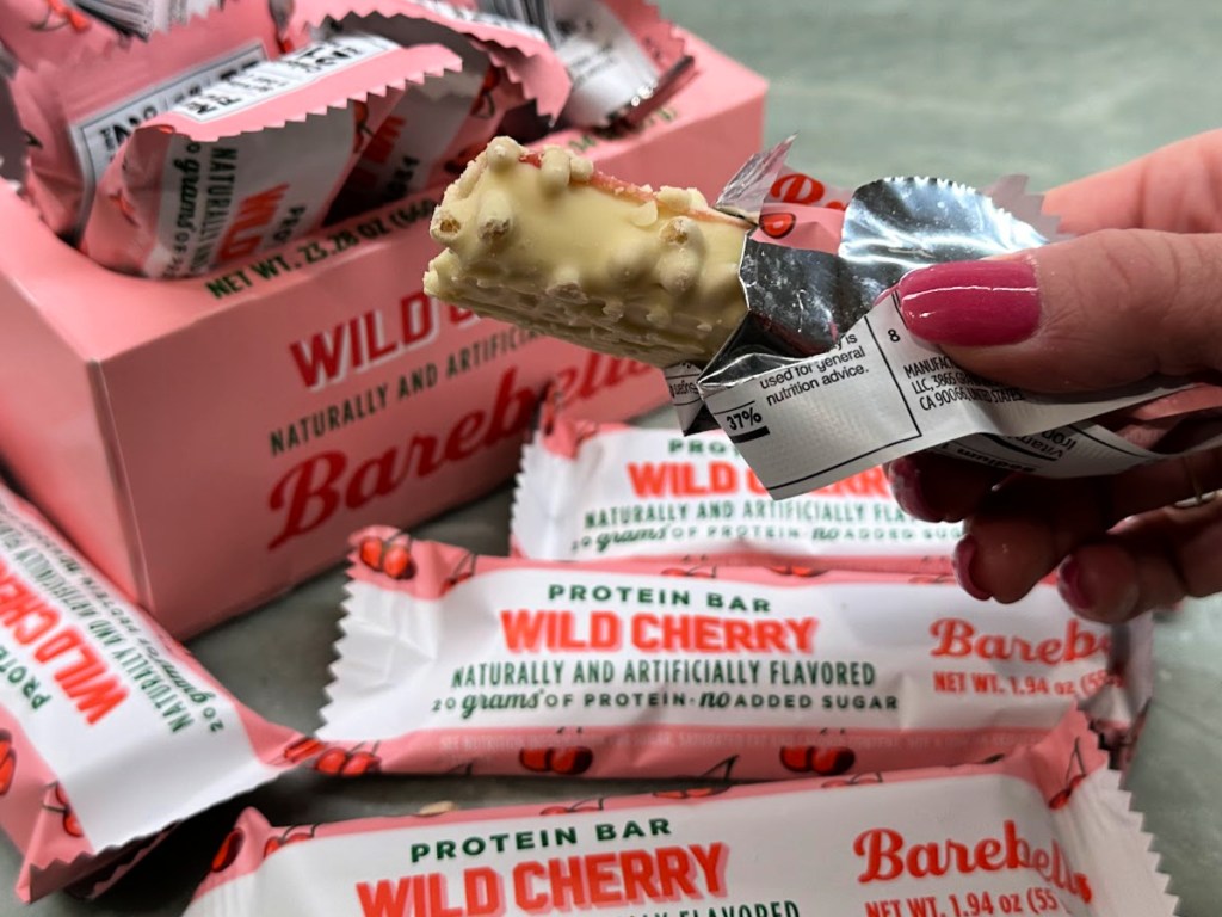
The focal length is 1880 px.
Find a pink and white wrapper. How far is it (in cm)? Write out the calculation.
Position in the image: (703, 669)
Opposite edges: (337, 663), (1149, 675)
Apparent size = √((1149 − 337)² + (675 − 663)²) = 812 px
True size ≈ 16.5 cm
Distance = focal length × true size ÷ apparent size = 1880 × 16.5 ÷ 812 = 38.2 cm
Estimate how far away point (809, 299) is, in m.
0.294
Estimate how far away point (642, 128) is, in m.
0.426
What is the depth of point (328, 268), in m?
0.384
